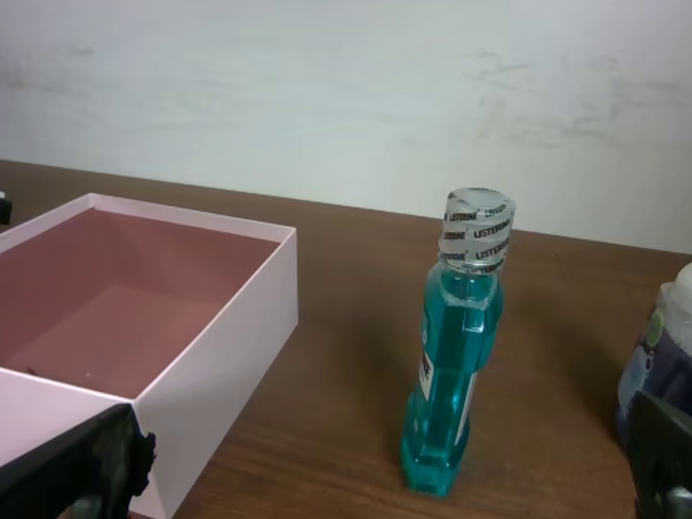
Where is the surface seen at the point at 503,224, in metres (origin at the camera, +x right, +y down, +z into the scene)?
(0.069, -0.015, 0.200)

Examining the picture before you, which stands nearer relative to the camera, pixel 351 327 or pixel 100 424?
pixel 100 424

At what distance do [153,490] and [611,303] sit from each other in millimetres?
436

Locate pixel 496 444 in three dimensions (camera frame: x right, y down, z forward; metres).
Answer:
(0.100, 0.123, 0.306)

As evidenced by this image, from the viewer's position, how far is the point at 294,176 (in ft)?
2.129

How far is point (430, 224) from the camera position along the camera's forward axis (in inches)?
24.13

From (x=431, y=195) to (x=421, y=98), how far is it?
0.406 feet

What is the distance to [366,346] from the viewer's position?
0.392 metres

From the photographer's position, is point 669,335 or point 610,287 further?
point 610,287

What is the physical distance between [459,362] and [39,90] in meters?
0.735

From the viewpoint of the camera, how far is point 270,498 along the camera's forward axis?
0.886 feet

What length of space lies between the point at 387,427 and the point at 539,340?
17.4cm

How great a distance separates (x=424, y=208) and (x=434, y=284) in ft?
1.360

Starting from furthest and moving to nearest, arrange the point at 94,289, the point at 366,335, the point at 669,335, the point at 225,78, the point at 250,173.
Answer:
1. the point at 250,173
2. the point at 225,78
3. the point at 94,289
4. the point at 366,335
5. the point at 669,335

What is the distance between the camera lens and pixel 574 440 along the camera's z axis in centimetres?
31.2

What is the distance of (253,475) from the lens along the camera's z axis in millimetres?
283

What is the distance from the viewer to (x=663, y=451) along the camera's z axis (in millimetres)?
76

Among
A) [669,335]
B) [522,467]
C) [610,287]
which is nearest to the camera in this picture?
[669,335]

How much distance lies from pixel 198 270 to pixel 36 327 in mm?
131

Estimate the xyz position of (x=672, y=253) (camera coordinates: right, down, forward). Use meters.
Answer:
(0.410, -0.008, 0.566)

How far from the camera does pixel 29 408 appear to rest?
238 millimetres

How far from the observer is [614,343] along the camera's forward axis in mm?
405

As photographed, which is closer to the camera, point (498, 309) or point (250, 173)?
point (498, 309)
